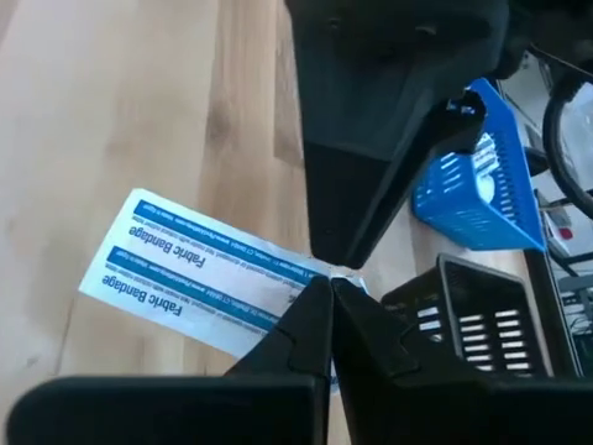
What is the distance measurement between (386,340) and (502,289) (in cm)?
23.9

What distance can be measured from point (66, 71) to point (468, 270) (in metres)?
0.22

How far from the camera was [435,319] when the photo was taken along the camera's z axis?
20.3 centimetres

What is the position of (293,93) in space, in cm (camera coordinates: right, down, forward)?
(-0.2, -8.3, 25.9)

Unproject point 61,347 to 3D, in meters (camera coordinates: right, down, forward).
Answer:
(-0.077, 0.041, 0.130)

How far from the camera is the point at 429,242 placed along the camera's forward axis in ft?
1.03

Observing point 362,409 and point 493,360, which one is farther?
point 493,360

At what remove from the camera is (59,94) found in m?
0.16

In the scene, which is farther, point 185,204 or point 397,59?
point 185,204

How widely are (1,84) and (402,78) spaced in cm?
14.0

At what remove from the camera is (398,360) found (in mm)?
63

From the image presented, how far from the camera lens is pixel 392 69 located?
0.11 m

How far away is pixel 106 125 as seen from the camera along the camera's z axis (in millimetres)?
166

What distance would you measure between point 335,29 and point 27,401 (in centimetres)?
11.4

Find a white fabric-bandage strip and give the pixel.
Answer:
[193,278]

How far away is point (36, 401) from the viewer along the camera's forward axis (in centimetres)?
3.5

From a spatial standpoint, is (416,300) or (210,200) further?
(416,300)

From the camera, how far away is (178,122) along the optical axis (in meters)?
0.19
